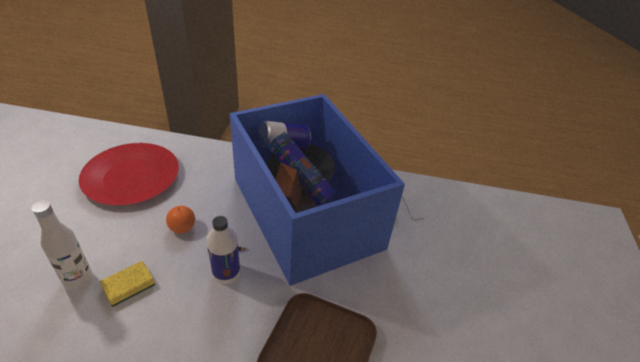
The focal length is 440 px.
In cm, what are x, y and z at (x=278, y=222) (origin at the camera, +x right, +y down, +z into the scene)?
(-8.9, 8.7, 93.7)

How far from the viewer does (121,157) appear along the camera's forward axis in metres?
1.254

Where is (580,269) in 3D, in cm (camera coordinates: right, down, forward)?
(63.4, 21.6, 107.9)

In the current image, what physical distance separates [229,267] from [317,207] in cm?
24.2

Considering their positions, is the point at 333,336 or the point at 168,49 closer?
the point at 333,336

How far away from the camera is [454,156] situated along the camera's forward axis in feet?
7.888

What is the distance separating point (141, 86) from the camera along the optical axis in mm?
2706

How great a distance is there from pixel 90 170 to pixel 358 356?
851mm

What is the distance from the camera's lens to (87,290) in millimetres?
945

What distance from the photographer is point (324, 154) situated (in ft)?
3.800

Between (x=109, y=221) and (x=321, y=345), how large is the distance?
23.89 inches

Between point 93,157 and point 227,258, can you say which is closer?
point 227,258

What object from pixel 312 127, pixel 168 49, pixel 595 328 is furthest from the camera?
pixel 168 49

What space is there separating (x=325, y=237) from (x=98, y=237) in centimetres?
55.2

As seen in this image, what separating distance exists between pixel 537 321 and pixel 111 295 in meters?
0.909

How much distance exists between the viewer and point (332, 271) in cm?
102.5

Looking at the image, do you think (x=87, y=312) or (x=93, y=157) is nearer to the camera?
(x=87, y=312)

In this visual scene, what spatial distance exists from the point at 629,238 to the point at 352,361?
834 mm

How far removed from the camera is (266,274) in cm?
100.6

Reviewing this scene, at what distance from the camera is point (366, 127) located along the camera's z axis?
2.551m

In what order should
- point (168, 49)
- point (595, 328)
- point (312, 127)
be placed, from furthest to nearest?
point (168, 49) > point (312, 127) > point (595, 328)

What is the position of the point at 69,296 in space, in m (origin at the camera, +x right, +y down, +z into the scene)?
(-0.529, 0.243, 0.933)

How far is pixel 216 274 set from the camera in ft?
3.162
